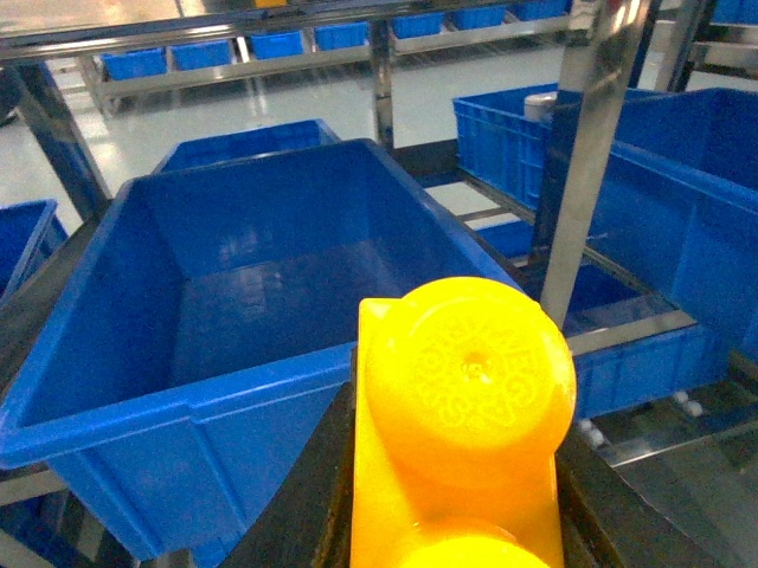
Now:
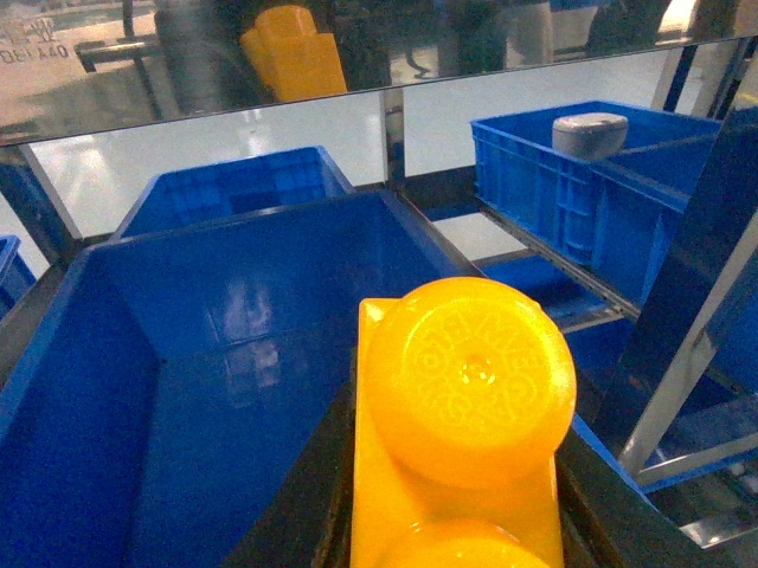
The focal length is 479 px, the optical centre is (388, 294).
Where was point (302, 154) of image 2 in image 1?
[303, 126]
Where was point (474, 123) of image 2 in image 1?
[455, 100]
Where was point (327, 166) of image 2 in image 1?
[323, 131]
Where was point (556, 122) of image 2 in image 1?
[527, 99]
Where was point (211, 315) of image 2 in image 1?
[226, 242]
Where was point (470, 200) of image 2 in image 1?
[453, 170]
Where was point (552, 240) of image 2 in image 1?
[517, 195]
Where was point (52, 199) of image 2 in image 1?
[88, 162]
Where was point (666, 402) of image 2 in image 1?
[565, 270]
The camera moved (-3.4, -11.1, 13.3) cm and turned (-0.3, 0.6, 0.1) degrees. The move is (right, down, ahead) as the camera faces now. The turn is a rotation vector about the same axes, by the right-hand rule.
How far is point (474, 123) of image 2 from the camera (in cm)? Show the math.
Same point in image 1: (455, 100)
Lens distortion: small
Corrected for the turn = (455, 100) rotated by (0.3, -0.6, -0.1) degrees = (450, 97)
Parallax in y = 97 - 123 = -26 px
Pixels from centre = 97 - 294 = -197 px
Depth = (focal length × move down - pixels from centre × move ahead) / parallax = (479 × (-11.1) - (-197) × 13.3) / (-26) = (-5316.9 - (-2620.1)) / (-26) = -2696.8 / (-26) = 103.7 cm
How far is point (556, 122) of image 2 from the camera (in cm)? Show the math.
Same point in image 1: (527, 99)
Lens distortion: small
Corrected for the turn = (527, 99) rotated by (0.3, -0.6, -0.1) degrees = (522, 96)
Parallax in x = 522 - 556 = -34 px
Pixels from centre = 522 - 388 = 134 px
Depth = (focal length × move right - pixels from centre × move ahead) / parallax = (479 × (-3.4) - 134 × 13.3) / (-34) = (-1628.6 - 1782.2) / (-34) = -3410.8 / (-34) = 100.3 cm
